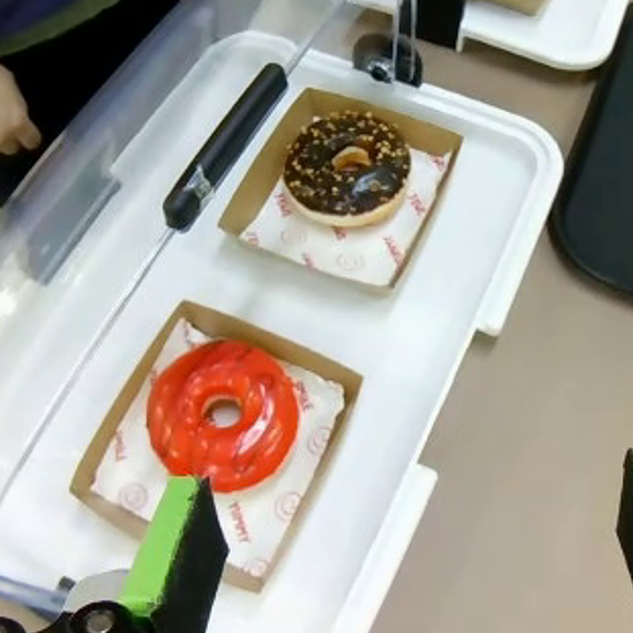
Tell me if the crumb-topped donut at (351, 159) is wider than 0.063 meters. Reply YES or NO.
YES
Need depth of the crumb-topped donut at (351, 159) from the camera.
0.529 meters
